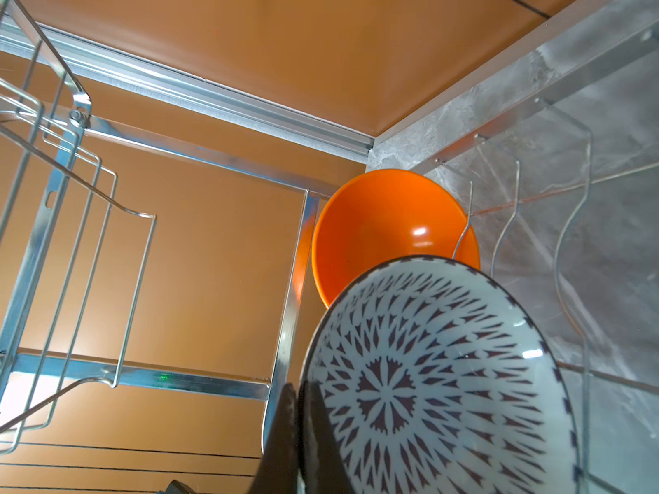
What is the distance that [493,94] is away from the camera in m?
0.27

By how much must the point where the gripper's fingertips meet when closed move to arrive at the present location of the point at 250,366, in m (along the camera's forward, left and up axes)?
(0.447, 0.148, -0.174)

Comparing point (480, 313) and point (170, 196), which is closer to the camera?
point (480, 313)

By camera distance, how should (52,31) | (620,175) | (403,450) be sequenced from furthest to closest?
(52,31) > (620,175) > (403,450)

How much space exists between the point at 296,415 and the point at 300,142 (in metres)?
0.53

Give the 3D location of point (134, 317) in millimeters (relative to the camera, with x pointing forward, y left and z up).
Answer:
(477, 359, -121)

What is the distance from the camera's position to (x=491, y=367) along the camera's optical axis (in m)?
0.14

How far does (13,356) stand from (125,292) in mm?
359

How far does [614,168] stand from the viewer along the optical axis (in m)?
0.17

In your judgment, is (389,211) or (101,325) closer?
(389,211)

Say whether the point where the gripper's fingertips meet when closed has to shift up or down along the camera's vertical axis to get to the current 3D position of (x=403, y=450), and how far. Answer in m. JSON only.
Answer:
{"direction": "down", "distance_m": 0.036}

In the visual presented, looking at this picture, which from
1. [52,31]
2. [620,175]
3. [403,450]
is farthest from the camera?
[52,31]

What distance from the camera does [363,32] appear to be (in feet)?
1.01

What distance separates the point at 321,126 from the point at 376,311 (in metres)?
0.48

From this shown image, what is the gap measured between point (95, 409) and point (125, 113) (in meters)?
0.50

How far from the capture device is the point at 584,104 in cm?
19.6

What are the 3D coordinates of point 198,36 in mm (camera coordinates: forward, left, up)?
(357, 181, 272)

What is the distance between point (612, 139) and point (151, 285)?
59.4 cm

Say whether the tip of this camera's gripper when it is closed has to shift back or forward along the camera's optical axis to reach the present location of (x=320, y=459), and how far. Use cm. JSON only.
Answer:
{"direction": "back", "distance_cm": 3.1}

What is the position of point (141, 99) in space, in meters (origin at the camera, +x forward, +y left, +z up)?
(0.460, 0.339, 0.250)

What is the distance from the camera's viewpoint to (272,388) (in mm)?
211

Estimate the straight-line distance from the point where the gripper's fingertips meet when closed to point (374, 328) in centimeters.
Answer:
4.7

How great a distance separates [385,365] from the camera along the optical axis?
0.438 feet

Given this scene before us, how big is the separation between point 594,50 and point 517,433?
0.23m

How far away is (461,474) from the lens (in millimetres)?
126

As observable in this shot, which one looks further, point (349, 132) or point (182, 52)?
point (349, 132)

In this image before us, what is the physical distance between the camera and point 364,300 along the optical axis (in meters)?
0.12
